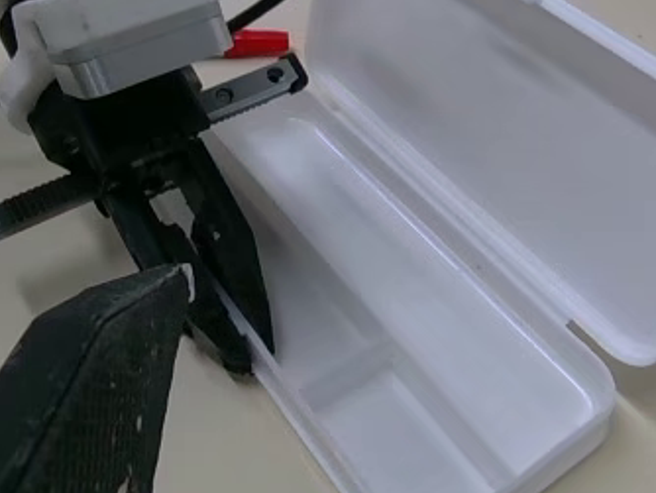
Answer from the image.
Camera distance of point (x=138, y=59)? -> 213 mm
How far off is point (x=454, y=87) from whoever took this picture? -> 283 mm
What depth would a depth sensor at the camera report for point (x=54, y=370)? -> 71 mm
Work out how far point (x=393, y=142) is from the camera's viewpoint. -> 324 mm
